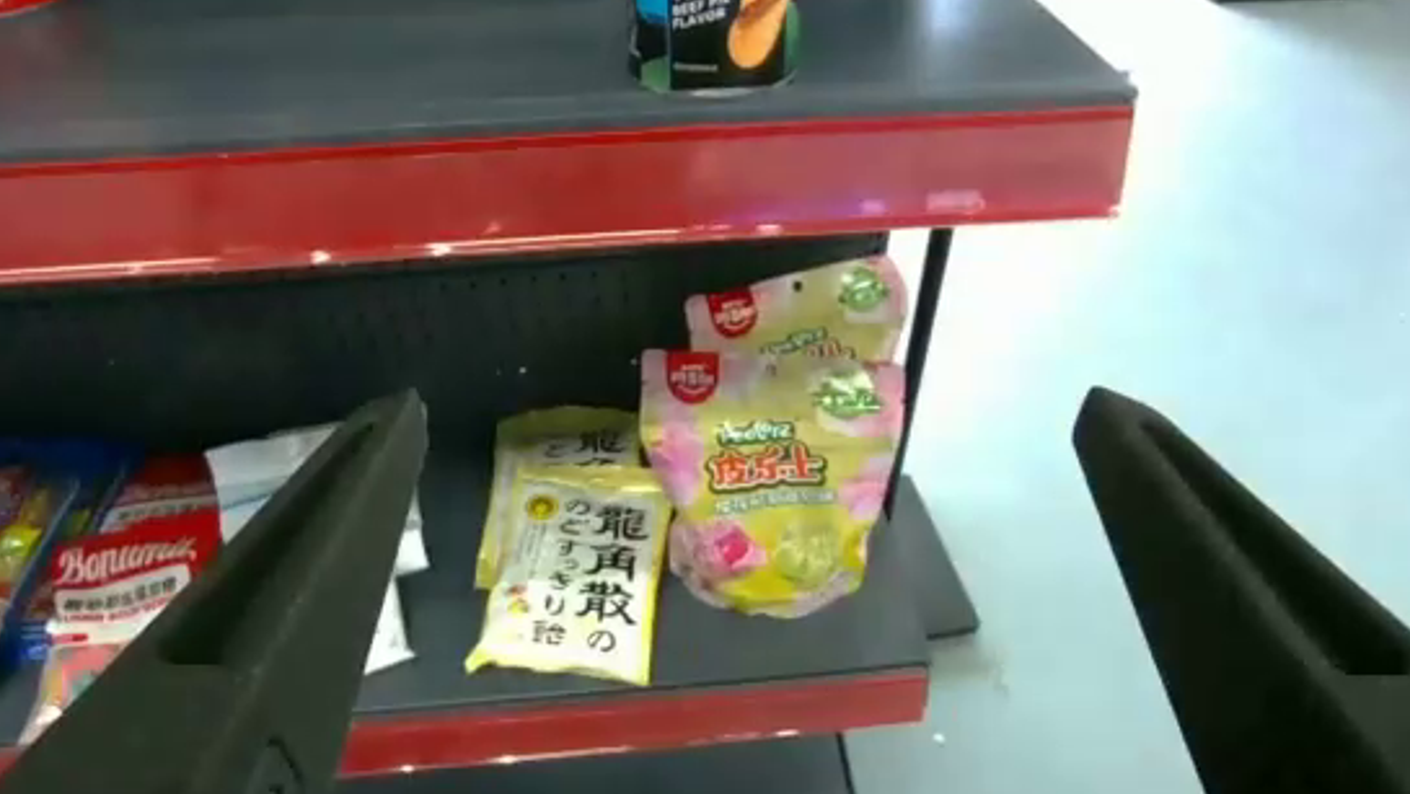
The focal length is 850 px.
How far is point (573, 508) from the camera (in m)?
0.68
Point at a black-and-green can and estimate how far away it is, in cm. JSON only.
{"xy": [715, 29], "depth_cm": 28.7}
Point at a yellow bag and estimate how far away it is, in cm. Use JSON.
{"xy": [580, 565], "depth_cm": 64.3}
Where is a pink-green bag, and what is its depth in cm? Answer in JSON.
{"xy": [790, 448], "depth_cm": 55.7}
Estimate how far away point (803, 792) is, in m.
0.96
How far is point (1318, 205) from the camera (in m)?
1.93
